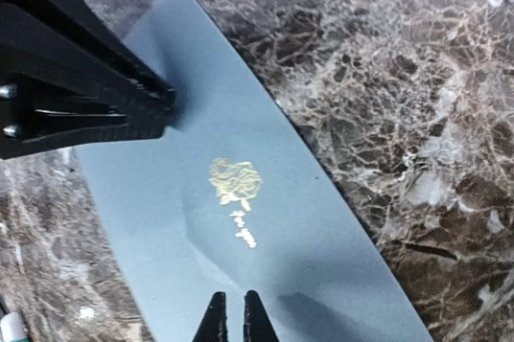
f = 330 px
fingers closest to the green-and-white glue stick or the gold rose sticker @ <237, 182> ... gold rose sticker
